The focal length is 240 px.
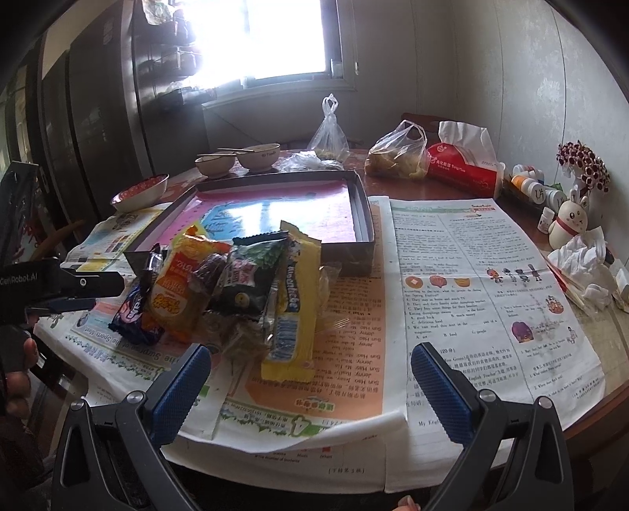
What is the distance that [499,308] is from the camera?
18.7 cm

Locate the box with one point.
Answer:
(361, 208)

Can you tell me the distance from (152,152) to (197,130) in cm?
42.7

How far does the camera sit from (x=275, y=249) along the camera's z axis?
0.168m

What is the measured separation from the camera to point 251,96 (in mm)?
1086

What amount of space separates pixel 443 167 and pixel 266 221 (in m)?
0.393

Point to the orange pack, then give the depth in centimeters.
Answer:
(183, 290), 18.3 centimeters

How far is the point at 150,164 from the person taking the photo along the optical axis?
806mm

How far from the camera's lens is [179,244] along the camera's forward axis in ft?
0.641

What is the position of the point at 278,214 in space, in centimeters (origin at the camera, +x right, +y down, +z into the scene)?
(-4.7, -8.6, 33.0)

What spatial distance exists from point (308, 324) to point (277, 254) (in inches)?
2.06

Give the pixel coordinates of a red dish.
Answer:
(140, 192)

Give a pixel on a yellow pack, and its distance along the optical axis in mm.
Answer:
(293, 314), 150 mm

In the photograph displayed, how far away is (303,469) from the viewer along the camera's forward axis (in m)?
0.110

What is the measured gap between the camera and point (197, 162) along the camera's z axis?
521 mm

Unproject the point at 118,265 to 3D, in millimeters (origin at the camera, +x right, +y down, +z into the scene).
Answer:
(-299, -16, 287)

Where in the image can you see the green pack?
[249, 282]

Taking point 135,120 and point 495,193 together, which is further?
point 135,120

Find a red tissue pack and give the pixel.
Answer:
[463,167]

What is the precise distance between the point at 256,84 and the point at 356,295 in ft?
4.929

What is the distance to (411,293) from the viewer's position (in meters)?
0.214

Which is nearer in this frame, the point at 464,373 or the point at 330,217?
the point at 464,373

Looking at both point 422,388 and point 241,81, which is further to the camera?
point 241,81
